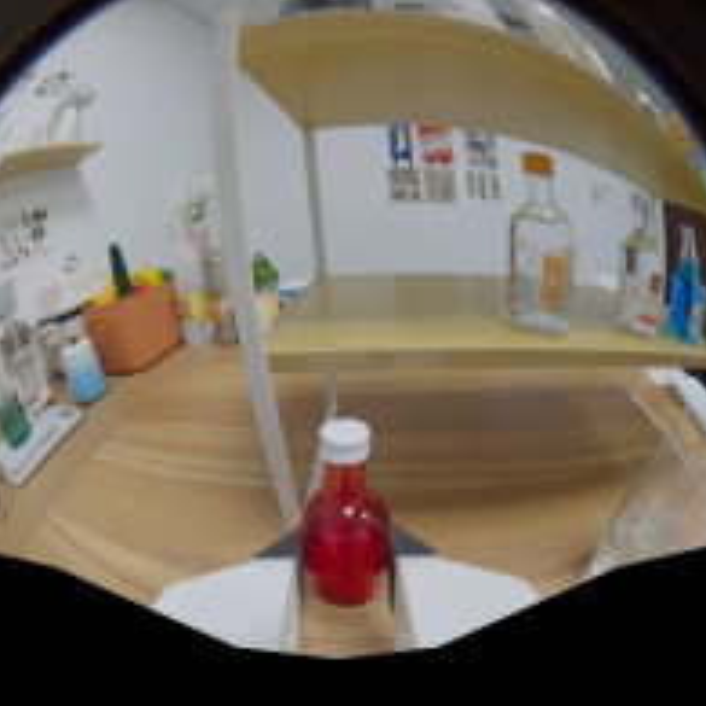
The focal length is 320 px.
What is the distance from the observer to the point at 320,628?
13.9 cm

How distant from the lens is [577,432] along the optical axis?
0.964 ft

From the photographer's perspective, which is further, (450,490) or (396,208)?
(396,208)

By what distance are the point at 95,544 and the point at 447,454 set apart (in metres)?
0.356

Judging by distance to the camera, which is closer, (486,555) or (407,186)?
(486,555)

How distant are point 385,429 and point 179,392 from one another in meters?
0.319

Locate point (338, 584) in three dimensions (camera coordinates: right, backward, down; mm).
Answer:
(-4, -97, 88)

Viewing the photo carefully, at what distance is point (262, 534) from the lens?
21.2 centimetres

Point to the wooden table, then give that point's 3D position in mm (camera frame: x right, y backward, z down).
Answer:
(150,494), at (-199, -242, 137)

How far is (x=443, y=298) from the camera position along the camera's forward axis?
0.213 metres

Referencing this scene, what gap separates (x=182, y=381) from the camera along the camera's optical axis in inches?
18.39

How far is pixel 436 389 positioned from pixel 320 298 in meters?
0.242

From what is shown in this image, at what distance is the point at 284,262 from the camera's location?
6.352ft

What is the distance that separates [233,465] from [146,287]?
0.420m

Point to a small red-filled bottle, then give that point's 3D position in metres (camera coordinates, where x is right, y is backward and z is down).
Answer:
(345,534), at (-0.002, -0.097, 0.062)

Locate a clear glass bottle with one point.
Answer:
[541, 248]

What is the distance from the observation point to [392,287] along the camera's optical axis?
25.1 cm

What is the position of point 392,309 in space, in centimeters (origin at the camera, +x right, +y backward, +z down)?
(2.4, -18.9, -2.6)

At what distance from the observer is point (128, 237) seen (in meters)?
0.844

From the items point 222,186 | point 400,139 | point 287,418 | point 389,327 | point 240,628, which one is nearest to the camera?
point 240,628
